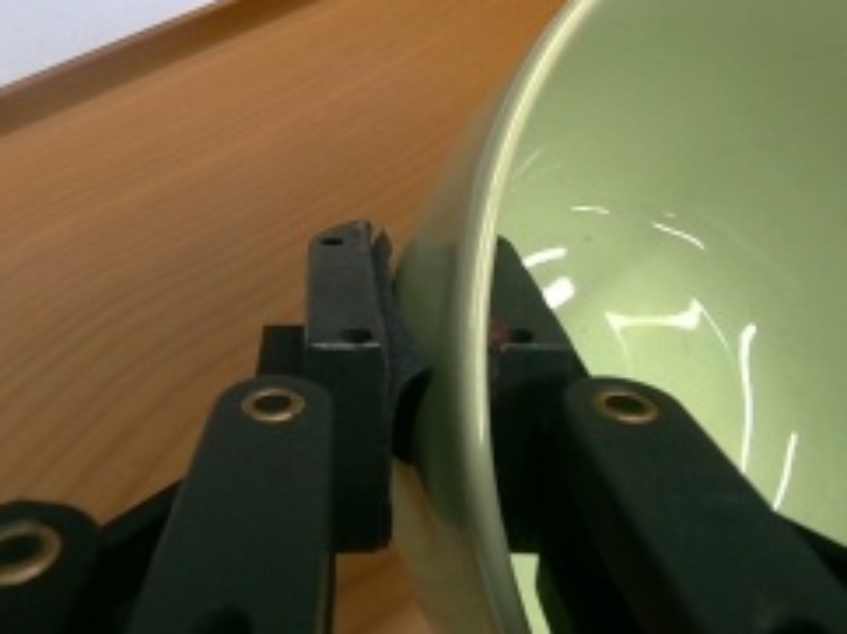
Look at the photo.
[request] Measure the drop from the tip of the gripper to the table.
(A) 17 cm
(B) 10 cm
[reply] B
